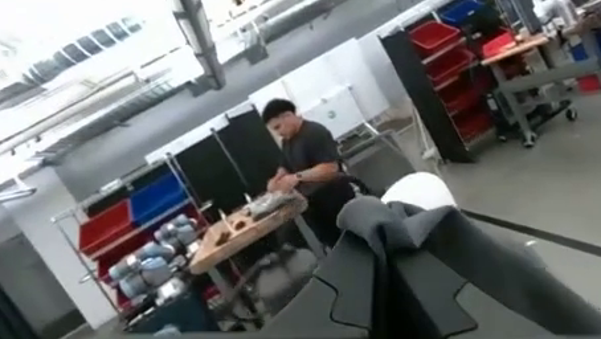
Input: Is the spot at pixel [450, 76] more in the foreground than the spot at pixel [303, 203]?
Output: no
Input: Guess how far the spot at pixel [172, 299] is from the lens. (in metres) Leave out the unit.
Output: 2.41
Input: Which is nearer to us in this shot, the spot at pixel [450, 78] or the spot at pixel [228, 254]?
Output: spot at pixel [228, 254]
Input: distance camera the spot at pixel [599, 167]
(in metres) Leave out the unit.
Output: 2.89
Input: How far does the spot at pixel [584, 49] lie from the point of view of this shot (metres)? Leave out the unit.
Output: 2.92
Input: Compute the norm of the vector from the spot at pixel [228, 254] to the spot at pixel [172, 299]. (in metres) Leave out the unit.
Output: 0.38
